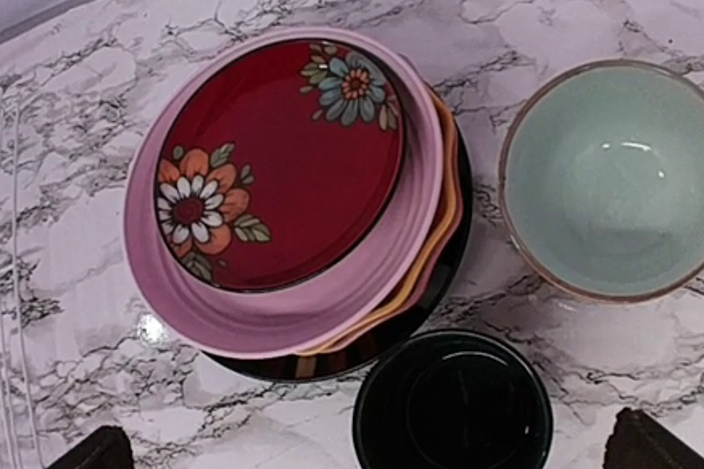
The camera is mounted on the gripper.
> If the gripper stays put, must the floral red plate seen at (281,163) move to the right to align with it?
[a] Yes
[b] No
a
> For a robot that picked up the floral red plate seen at (281,163), which way would it carry it to reach the mug seen at (450,423), left or right in the frame?
[a] right
[b] left
a
> Tell me if the floral red plate seen at (281,163) is up or down from the mug seen at (450,423) in this photo.
[a] down
[b] up
b
